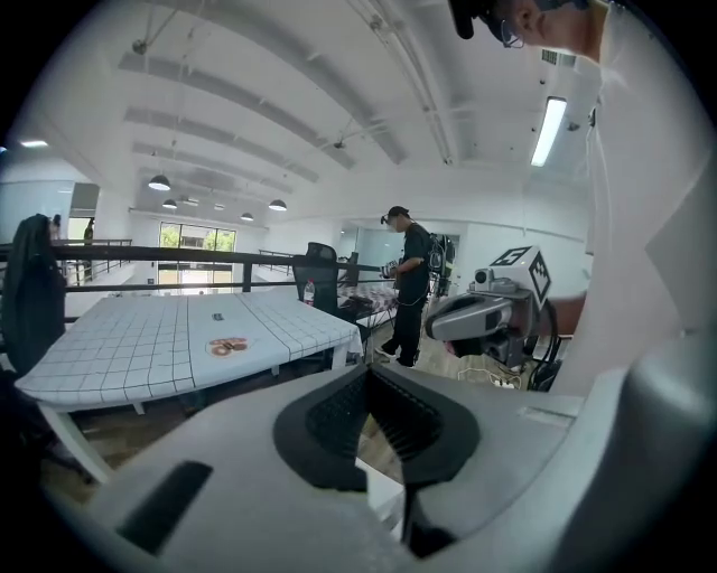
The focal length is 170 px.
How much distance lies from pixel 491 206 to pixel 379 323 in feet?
9.563

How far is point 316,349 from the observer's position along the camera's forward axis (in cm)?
62.2

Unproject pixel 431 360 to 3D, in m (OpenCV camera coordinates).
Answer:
(0.858, 0.963, 1.912)

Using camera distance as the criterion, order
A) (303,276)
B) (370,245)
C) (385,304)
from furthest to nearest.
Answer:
(370,245), (385,304), (303,276)

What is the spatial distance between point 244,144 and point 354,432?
5.173m

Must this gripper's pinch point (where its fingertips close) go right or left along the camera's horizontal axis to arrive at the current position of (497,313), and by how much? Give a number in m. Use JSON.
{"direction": "right", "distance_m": 0.142}

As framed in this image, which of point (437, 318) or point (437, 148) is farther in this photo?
point (437, 148)

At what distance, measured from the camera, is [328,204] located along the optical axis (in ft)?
14.523

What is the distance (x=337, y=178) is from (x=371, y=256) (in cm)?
246.9

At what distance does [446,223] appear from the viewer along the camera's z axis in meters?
2.996

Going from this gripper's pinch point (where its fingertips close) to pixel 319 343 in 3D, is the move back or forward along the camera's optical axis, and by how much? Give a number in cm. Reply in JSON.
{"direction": "forward", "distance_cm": 52.3}

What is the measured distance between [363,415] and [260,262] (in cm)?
136.1

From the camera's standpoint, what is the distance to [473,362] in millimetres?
1890

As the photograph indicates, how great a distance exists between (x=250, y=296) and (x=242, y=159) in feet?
15.513

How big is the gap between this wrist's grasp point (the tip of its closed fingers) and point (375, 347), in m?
2.152

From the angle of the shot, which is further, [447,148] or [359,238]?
[359,238]

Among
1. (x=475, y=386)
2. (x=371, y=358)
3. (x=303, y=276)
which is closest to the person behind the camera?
(x=475, y=386)

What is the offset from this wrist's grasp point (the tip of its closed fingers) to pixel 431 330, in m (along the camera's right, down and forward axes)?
(0.067, -0.002, 0.063)

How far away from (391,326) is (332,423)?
9.905 ft

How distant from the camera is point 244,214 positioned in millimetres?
5032

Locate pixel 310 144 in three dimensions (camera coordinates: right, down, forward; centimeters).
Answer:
(-112.4, -301.8, 297.2)

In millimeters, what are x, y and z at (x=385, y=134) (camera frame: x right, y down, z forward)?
(446, -2882, 2623)

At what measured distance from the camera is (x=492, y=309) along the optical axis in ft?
0.519

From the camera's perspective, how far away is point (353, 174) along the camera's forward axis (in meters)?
4.078

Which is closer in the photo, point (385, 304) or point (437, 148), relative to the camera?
point (385, 304)

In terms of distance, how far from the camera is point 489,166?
7.921ft

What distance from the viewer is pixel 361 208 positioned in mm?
3917
